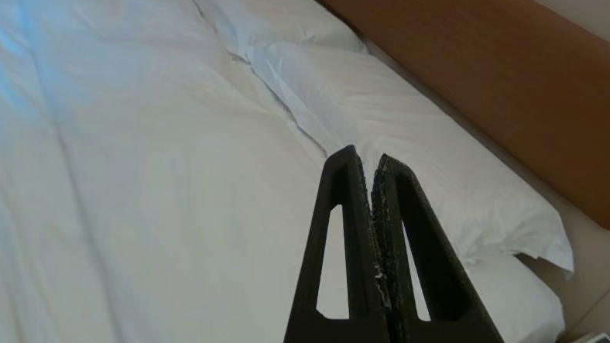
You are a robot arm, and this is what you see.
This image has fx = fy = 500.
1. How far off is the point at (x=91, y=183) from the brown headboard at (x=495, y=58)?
~947 millimeters
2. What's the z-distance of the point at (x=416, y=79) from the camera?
~1430 millimeters
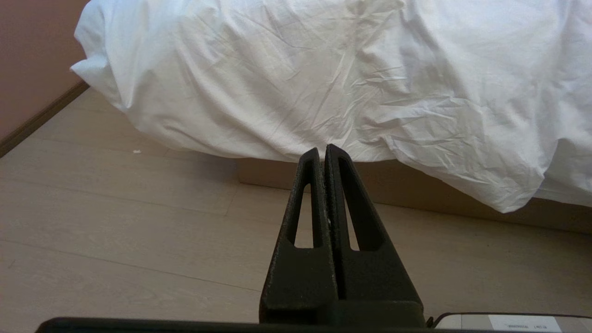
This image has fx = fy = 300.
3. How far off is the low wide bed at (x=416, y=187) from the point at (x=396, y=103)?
~389 millimeters
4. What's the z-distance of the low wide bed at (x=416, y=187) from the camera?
~851 millimeters
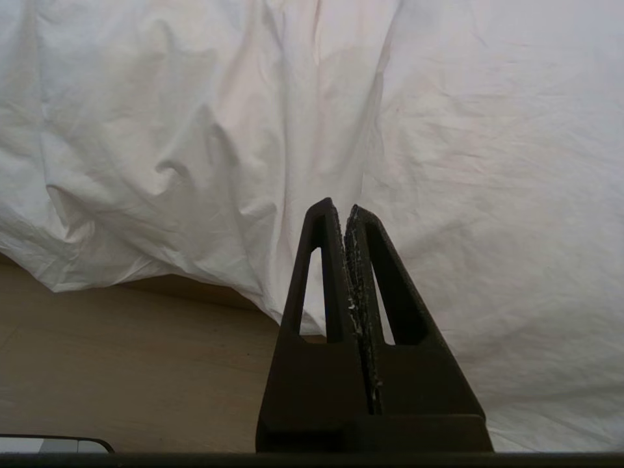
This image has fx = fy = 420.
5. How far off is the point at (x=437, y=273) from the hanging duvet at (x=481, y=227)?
~54 millimeters
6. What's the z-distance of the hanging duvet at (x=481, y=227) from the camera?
~341 millimeters
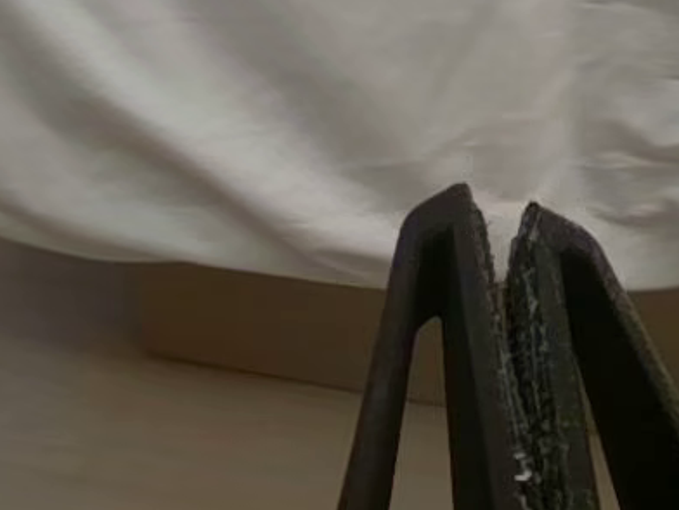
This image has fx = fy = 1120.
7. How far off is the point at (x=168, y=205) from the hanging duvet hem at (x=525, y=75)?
~205 millimeters
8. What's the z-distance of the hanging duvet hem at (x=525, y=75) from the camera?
~554 millimeters
